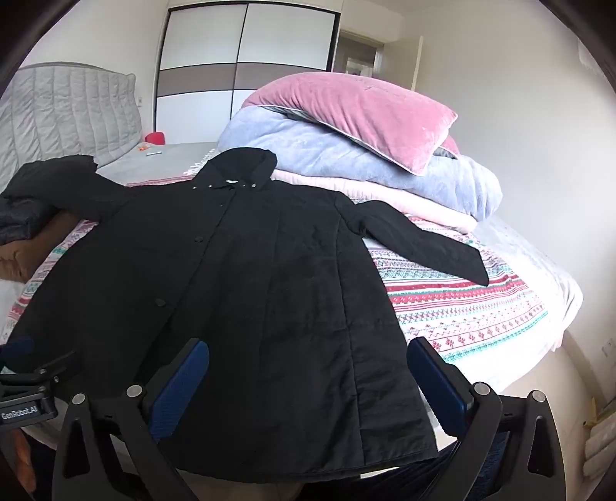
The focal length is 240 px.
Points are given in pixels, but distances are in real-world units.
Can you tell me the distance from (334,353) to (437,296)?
224 millimetres

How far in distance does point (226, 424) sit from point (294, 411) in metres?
0.060

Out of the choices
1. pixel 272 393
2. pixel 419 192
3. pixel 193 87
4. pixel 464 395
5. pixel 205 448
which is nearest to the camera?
pixel 464 395

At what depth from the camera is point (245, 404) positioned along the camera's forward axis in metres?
0.175

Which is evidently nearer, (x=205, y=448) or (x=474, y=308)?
(x=205, y=448)

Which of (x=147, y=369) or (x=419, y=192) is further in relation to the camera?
(x=419, y=192)

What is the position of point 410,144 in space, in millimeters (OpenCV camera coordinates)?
(282, -349, 560)

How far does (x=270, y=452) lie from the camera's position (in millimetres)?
144

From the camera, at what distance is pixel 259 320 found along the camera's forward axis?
0.252 meters

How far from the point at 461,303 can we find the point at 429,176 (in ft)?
1.338

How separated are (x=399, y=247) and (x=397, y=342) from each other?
0.789ft

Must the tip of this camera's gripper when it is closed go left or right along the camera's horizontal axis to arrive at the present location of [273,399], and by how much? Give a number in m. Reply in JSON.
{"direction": "left", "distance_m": 0.033}

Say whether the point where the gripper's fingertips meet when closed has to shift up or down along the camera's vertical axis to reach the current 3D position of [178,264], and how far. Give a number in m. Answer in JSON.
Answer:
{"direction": "up", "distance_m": 0.043}

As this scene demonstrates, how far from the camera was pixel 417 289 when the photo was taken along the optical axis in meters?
0.356

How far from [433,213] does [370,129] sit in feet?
0.988

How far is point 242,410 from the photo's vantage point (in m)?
0.170

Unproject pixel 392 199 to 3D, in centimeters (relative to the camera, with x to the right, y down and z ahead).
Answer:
(23.2, -19.5, 62.0)

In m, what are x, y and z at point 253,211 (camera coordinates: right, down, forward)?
(-0.112, -0.115, 0.455)

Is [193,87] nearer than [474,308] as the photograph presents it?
No

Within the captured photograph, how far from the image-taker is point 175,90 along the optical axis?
4.935 ft

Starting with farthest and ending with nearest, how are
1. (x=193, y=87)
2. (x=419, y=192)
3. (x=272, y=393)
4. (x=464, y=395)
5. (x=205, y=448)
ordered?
1. (x=193, y=87)
2. (x=419, y=192)
3. (x=272, y=393)
4. (x=205, y=448)
5. (x=464, y=395)

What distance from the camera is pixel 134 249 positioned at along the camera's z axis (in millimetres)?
314

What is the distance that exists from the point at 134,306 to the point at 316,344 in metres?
0.221

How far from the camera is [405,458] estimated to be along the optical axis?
0.137 metres

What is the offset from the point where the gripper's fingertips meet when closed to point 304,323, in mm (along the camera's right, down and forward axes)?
(-7, 23, 124)

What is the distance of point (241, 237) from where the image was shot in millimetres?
377

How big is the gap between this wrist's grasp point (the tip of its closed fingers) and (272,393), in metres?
0.100
